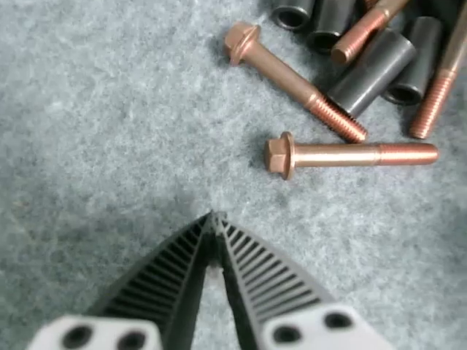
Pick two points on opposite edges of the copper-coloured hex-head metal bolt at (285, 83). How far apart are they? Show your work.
Real size ≈ 6.9 cm
Opposite edges: (230, 30), (336, 132)
Size in the image = √((336 - 230)² + (132 - 30)²) = 147 px
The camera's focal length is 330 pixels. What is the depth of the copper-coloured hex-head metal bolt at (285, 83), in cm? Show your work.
Depth = focal length · real size / size in the image = 330 · 6.9 / 147 = 15.5 cm
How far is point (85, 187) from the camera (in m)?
0.158
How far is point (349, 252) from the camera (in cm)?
15.3
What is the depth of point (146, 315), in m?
0.081
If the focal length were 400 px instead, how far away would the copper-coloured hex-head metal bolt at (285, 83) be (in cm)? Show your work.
Depth = focal length · real size / size in the image = 400 · 6.9 / 147 = 18.8 cm
